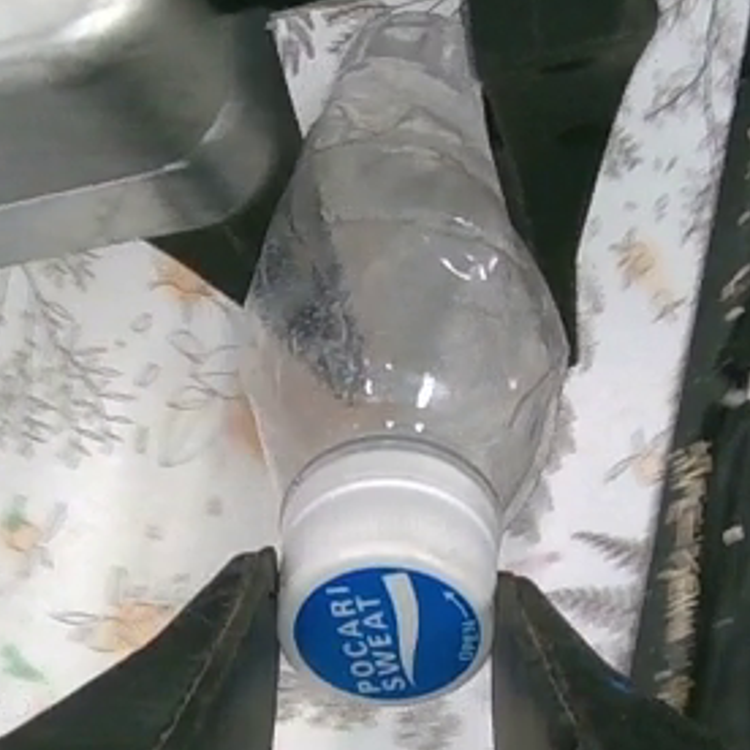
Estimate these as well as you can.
(1) Is the measured width of the white cap at [392, 528] above 50 mm? Reply YES or NO.
Solution: NO
(2) Which way does the blue-labelled bottle have to go in the picture to reach the white cap at [392, 528]? Up or down?
Solution: down
